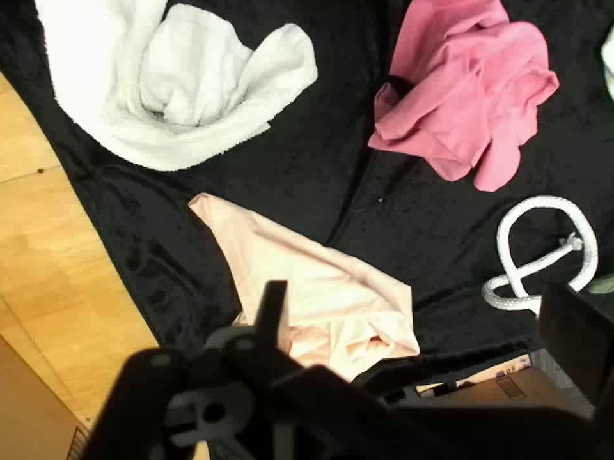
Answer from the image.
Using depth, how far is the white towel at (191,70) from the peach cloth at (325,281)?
268mm
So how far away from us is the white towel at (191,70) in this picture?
446mm
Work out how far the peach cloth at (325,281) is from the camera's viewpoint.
550mm
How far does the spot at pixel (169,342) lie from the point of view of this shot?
579mm
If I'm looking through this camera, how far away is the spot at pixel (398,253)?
587mm
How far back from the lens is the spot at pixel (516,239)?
608mm
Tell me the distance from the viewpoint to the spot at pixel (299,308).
553mm
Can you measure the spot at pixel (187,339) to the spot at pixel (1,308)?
201mm
